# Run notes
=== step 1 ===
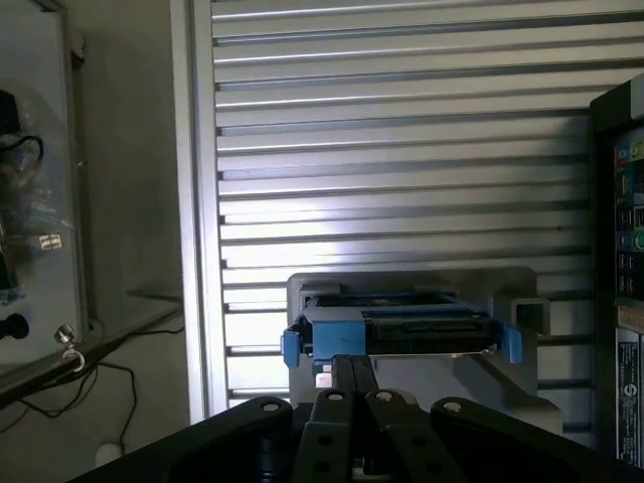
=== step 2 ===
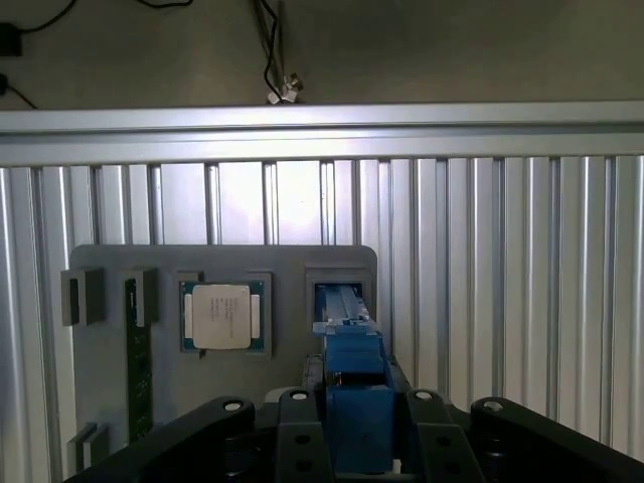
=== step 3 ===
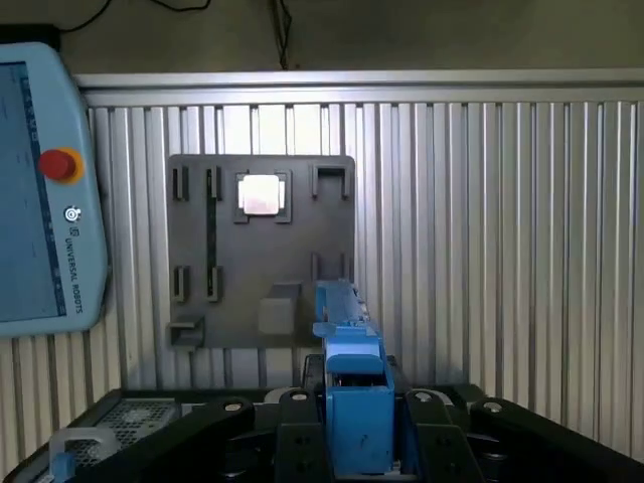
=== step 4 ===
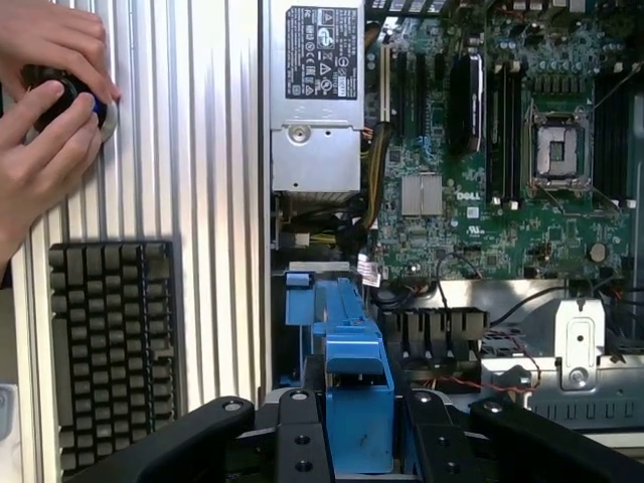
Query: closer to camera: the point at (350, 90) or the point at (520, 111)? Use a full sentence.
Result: Depth-wise, of the point at (350, 90) and the point at (520, 111), the nearer is the point at (350, 90).
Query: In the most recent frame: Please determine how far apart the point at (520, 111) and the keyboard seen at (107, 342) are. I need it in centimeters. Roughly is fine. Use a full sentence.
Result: The distance of the point at (520, 111) from the keyboard seen at (107, 342) is about 51 cm.
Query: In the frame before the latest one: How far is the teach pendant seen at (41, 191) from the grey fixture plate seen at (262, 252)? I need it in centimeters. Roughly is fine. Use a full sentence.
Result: The straight-line distance between the teach pendant seen at (41, 191) and the grey fixture plate seen at (262, 252) is 23 cm.
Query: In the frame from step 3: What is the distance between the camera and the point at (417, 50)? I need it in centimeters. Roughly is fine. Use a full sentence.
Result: The point at (417, 50) sits 125 cm from the camera.
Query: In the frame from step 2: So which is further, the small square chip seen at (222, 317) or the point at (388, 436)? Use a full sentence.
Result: Between the point at (388, 436) and the small square chip seen at (222, 317), the one that lies farther from the camera is the small square chip seen at (222, 317).
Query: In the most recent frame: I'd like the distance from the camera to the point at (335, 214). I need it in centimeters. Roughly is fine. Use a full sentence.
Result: The point at (335, 214) appears at a camera distance of 41 cm.
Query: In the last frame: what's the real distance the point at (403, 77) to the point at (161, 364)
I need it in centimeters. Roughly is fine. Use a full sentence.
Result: The point at (161, 364) lies at a distance from the point at (403, 77) of about 40 cm.
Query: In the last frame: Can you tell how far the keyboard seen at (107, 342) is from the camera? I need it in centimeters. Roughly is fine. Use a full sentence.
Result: The keyboard seen at (107, 342) lies at roughly 42 cm from the camera.
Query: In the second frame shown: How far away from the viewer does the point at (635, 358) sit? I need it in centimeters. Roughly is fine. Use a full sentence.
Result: The camera is separated from the point at (635, 358) by 28 cm.
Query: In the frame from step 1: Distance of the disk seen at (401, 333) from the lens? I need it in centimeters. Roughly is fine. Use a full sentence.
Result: In camera coordinates, the disk seen at (401, 333) has a depth of 20 cm.
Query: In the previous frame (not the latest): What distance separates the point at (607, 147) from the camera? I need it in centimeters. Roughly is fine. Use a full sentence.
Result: The z-distance from the camera to the point at (607, 147) is 46 cm.
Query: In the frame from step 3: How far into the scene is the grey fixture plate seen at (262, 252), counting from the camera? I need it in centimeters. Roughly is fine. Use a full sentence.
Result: In camera coordinates, the grey fixture plate seen at (262, 252) has a depth of 44 cm.
